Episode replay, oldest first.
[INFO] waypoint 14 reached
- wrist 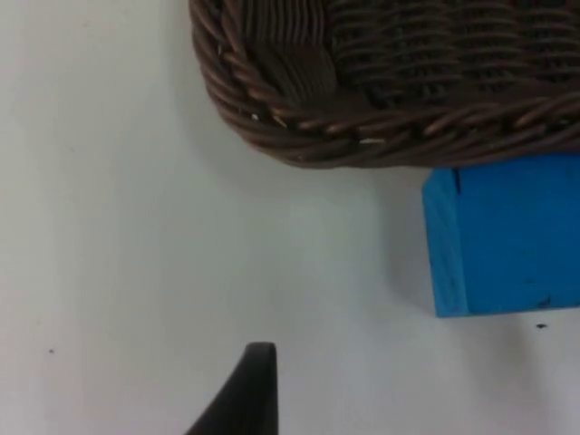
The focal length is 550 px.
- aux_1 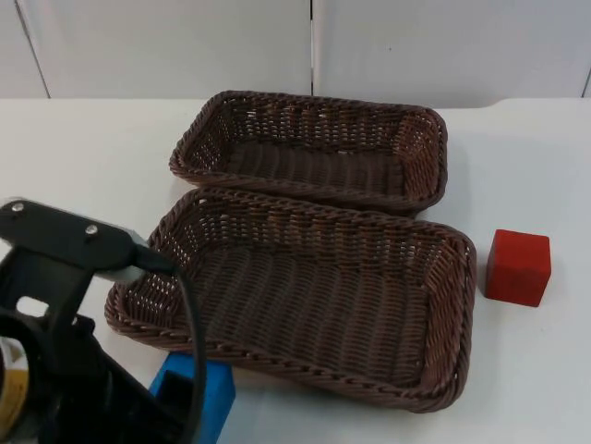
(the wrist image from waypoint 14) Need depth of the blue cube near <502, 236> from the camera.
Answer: Close to 15.6 centimeters.
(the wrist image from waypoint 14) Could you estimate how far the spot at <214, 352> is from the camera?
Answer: 20.3 centimeters from the camera.
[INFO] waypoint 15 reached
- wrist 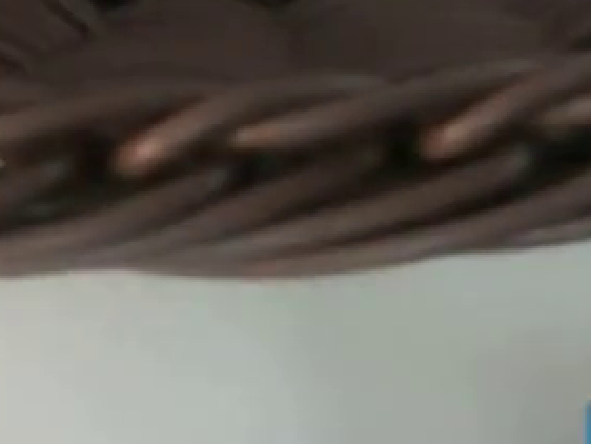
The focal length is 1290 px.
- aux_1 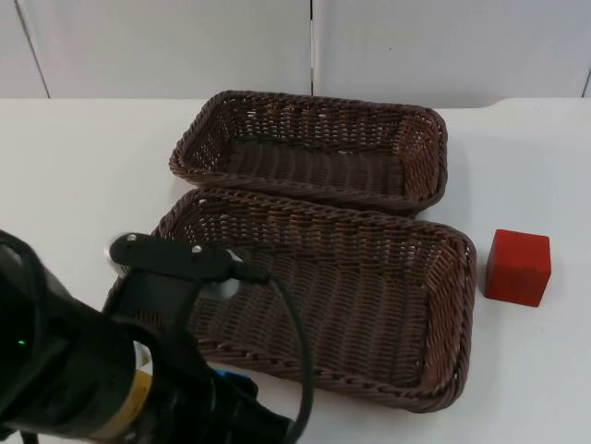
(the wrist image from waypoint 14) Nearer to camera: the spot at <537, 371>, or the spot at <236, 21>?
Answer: The spot at <236, 21> is the nearer one.
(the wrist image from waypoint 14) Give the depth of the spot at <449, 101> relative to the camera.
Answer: It's roughly 19.8 centimeters from the lens.
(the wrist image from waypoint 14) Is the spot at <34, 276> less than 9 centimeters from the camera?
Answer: no
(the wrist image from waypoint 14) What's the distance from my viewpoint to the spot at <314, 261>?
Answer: About 20.7 centimeters.
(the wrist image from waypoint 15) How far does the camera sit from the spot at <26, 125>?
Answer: Estimated at 9.9 centimeters.
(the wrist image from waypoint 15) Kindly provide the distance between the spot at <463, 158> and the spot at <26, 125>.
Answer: Roughly 3.3 centimeters in a straight line.
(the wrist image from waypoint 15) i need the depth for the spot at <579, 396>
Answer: Roughly 15.9 centimeters from the viewpoint.
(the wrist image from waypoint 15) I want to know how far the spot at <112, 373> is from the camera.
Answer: It's about 15.9 centimeters away.
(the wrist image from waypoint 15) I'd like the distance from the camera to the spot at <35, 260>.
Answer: Roughly 10.1 centimeters from the viewpoint.
